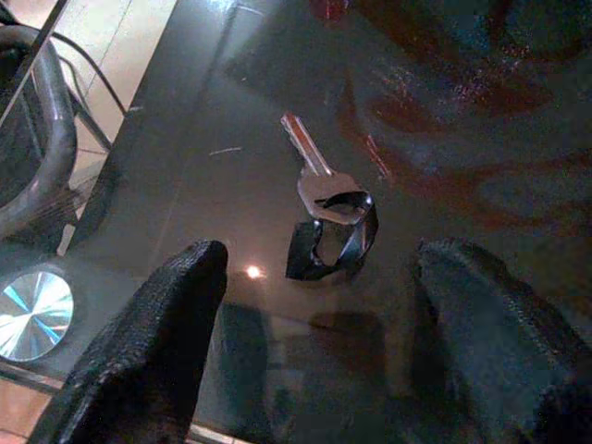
Question: When you look at this picture and think about how far things are from the camera, which would you say is nearer, point (413, 36) or point (55, 379)?
Answer: Closer: point (55, 379)

Question: Give the pixel coordinates of a key.
Answer: (320, 180)

Question: How much distance separates the camera from point (24, 261)? (in cm) No need to be exact.
Answer: Estimated at 12 centimetres.

